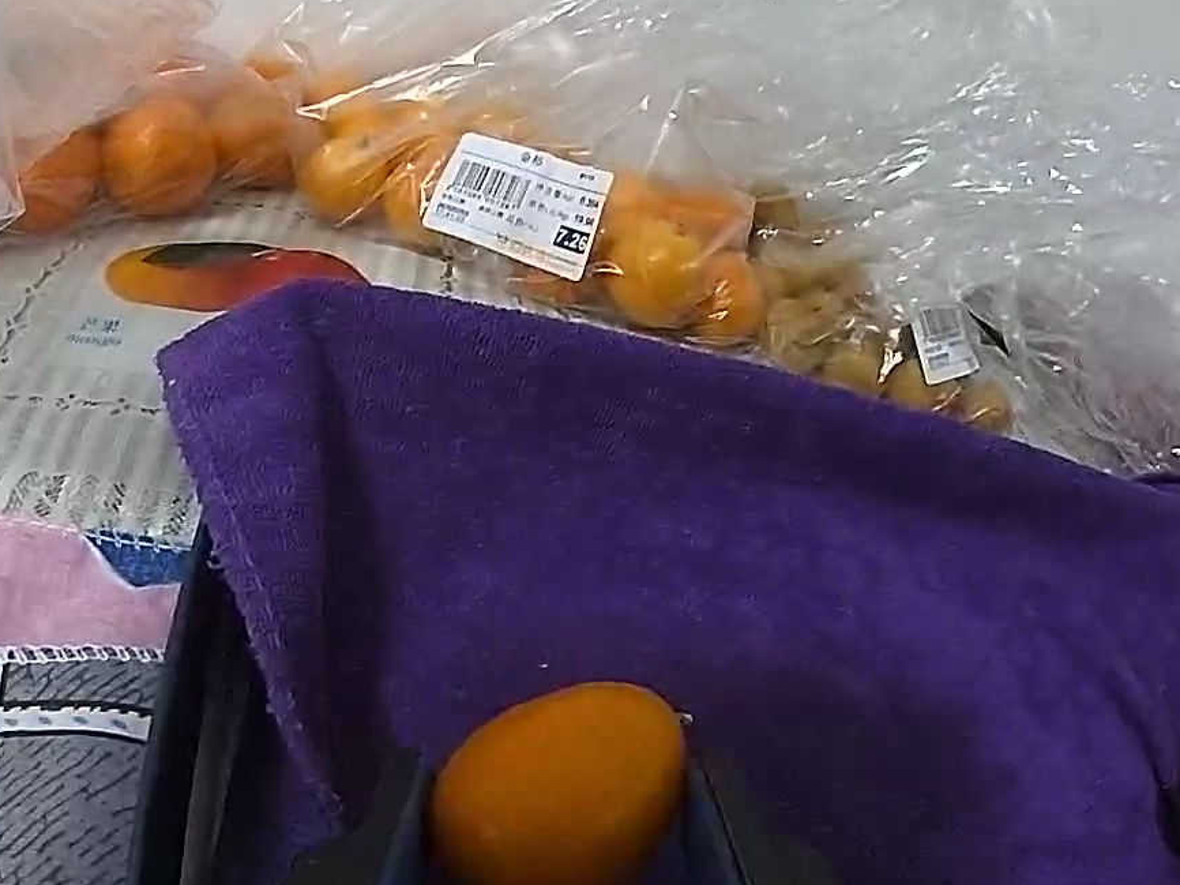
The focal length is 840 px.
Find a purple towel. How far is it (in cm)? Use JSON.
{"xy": [961, 649], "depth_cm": 20.8}
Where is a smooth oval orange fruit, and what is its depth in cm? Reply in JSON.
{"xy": [552, 809], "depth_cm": 10.1}
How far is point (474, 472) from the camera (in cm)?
18.5
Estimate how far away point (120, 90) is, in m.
0.194
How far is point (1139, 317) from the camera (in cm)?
25.3
